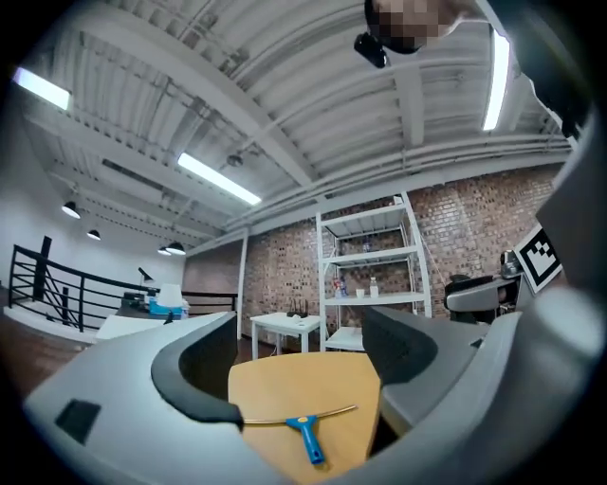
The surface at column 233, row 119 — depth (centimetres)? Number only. 108.3
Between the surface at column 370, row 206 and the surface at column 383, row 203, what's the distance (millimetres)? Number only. 211
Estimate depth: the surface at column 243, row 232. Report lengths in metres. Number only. 3.579
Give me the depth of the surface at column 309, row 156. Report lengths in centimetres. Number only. 203.8
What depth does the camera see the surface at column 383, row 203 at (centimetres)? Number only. 197.7
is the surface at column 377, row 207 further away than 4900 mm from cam nope
